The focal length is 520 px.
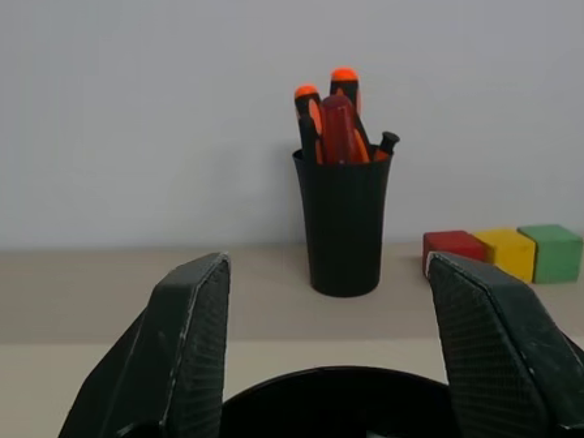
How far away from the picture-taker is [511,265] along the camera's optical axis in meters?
0.45

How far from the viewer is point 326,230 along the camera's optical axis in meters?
0.43

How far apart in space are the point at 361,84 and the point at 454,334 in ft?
1.45

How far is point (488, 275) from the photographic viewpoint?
84 millimetres

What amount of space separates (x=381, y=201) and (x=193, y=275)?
14.19 inches

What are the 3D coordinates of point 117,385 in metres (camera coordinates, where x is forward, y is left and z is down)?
(0.064, 0.022, 0.021)

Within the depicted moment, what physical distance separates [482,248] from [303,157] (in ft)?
0.57

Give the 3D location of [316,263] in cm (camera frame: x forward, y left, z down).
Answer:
(44.7, -2.1, 3.9)

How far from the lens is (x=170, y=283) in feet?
0.27

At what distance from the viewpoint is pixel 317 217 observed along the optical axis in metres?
0.43

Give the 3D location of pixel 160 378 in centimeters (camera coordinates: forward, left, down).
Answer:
(6.3, 1.6, 2.0)

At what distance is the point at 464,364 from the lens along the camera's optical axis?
0.09m

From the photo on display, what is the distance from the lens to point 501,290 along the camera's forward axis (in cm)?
7.7

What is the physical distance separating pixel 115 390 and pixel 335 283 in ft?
1.26

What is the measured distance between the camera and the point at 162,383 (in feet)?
0.20

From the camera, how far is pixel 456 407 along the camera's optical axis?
0.09 metres
